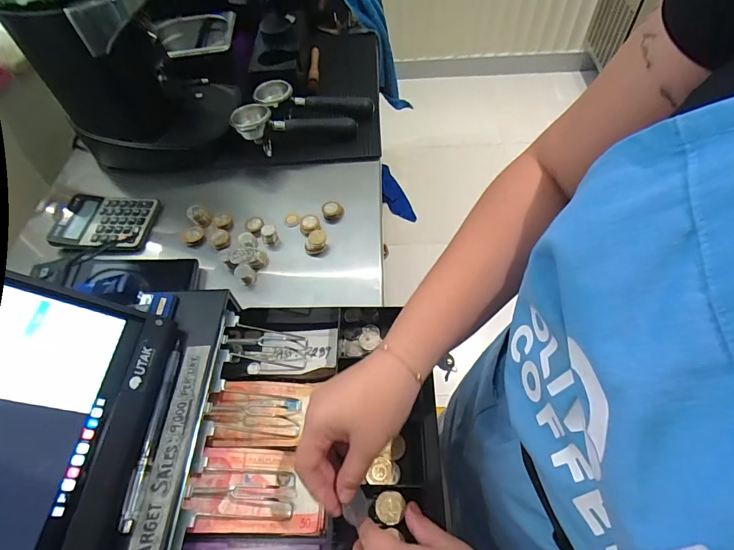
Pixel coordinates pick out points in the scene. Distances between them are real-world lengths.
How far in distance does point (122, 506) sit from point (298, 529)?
149mm

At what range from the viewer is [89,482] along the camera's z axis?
320 mm

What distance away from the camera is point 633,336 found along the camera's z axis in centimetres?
15.9

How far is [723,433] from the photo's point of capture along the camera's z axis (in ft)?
0.428

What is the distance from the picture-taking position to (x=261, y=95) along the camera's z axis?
748 mm

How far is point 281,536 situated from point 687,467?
34.2cm

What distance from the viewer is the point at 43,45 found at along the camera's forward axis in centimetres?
58.2

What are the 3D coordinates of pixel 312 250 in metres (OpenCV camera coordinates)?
(-0.081, -0.036, 0.595)

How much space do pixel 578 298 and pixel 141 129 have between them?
73.6 cm

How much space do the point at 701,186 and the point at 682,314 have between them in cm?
4.9

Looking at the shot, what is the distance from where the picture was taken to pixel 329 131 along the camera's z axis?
2.407 feet

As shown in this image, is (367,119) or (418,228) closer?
(367,119)

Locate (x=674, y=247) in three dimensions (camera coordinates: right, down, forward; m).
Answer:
(0.118, -0.011, 0.154)

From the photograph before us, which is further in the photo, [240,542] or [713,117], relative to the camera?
[240,542]

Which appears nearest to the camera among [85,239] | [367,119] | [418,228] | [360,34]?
[85,239]

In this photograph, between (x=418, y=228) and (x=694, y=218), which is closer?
(x=694, y=218)

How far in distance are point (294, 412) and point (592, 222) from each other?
1.141 feet

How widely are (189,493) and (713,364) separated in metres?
0.394

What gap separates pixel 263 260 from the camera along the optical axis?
0.596 m

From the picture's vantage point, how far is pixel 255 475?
382 mm

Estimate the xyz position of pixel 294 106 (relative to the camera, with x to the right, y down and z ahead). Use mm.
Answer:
(-137, -319, 758)

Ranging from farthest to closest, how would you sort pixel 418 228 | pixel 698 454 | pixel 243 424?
pixel 418 228 → pixel 243 424 → pixel 698 454

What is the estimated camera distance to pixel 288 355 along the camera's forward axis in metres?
0.470
